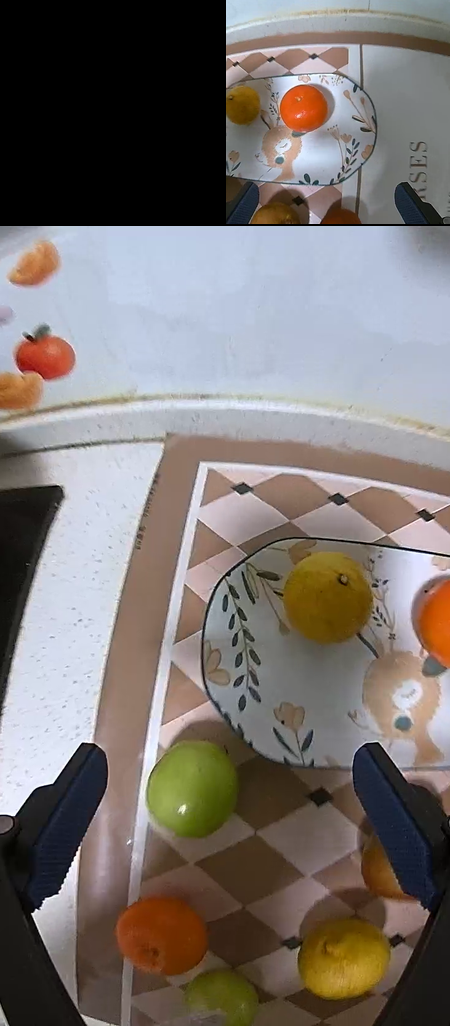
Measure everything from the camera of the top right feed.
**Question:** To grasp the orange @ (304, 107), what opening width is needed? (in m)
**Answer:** 0.062

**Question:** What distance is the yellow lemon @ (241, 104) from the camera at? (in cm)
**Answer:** 22.9

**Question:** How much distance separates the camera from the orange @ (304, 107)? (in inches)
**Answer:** 8.6

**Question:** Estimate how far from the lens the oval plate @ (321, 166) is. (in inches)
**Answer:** 9.5

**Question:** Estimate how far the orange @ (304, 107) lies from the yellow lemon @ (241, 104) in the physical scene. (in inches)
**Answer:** 3.6

